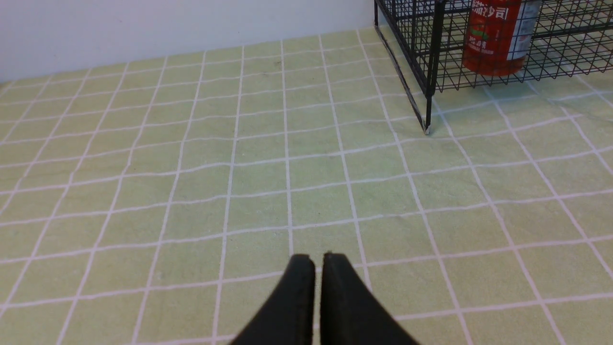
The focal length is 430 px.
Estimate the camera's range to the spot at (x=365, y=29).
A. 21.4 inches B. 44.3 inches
A
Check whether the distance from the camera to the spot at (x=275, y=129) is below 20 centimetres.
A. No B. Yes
A
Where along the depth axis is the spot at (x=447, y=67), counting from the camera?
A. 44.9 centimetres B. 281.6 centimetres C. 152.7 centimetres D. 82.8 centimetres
A
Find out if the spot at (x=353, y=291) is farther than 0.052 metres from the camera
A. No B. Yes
B
